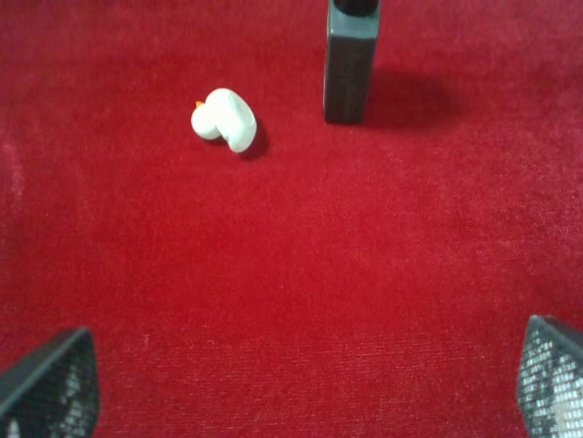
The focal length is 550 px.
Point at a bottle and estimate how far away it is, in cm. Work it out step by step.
Position in the image: (352, 18)
Endpoints: (326, 60), (372, 62)
Span in pixels = √((372 − 326)² + (62 − 60)²) = 46 px
Actual span ≈ 3.3 cm
Depth = focal length × actual span / span in pixels = 550 × 3.3 / 46 = 39.5 cm
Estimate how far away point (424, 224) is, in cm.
42.9
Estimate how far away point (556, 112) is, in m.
0.474
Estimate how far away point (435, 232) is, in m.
0.425
